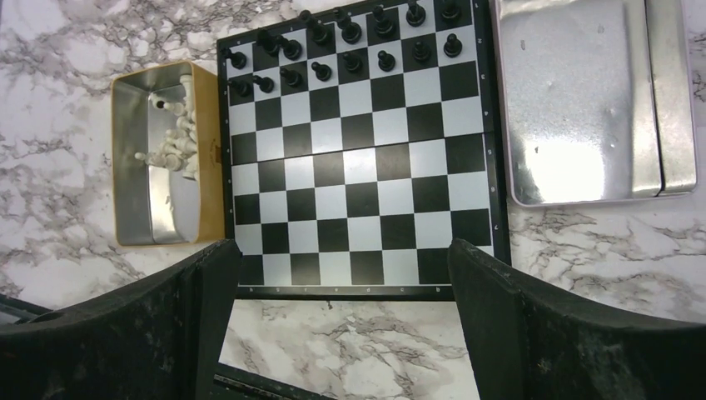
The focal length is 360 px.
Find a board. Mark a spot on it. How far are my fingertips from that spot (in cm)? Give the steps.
Where the fingertips would meet: at (342, 248), depth ~ 14.9 cm
Board: at (364, 150), depth ~ 33.7 cm
Ahead = object depth - fingertip depth = 33.7 - 14.9 = 18.8 cm
Right of the fingertips ~ 1.4 cm
Down from the fingertips ~ -6.7 cm
Total distance = sqrt(ahead**2 + right**2 + down**2) = sqrt(18.8**2 + 1.4**2 + (-6.7)**2) = 20.0 cm
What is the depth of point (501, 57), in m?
0.308
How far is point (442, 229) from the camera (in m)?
0.313
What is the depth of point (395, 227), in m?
0.326
